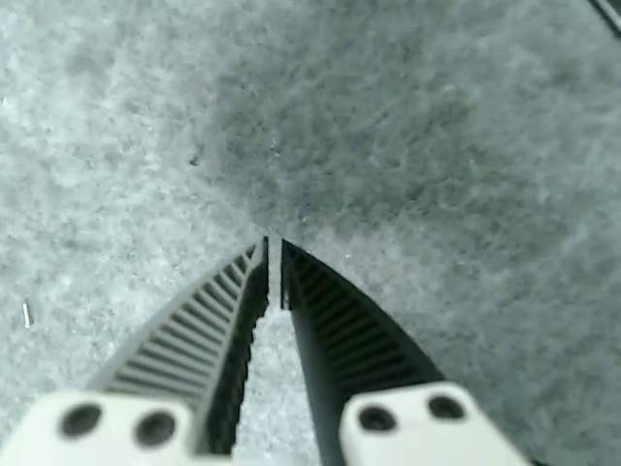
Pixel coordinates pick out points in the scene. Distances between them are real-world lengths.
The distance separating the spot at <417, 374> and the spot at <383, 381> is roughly 0.7 cm.
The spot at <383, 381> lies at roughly 8.7 cm from the camera.
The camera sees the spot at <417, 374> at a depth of 8.7 cm.
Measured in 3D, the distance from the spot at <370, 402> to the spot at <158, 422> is 3.4 cm.
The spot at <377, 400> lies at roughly 7.4 cm from the camera.
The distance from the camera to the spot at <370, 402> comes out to 7.4 cm.
